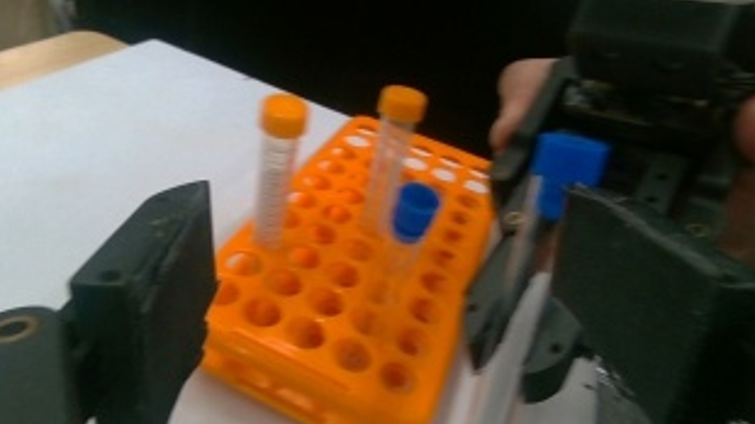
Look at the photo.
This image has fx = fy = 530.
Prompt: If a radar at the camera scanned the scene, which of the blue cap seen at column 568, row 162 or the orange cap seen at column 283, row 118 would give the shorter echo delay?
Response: the blue cap

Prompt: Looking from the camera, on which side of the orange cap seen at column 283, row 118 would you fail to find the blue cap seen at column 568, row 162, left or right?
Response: left

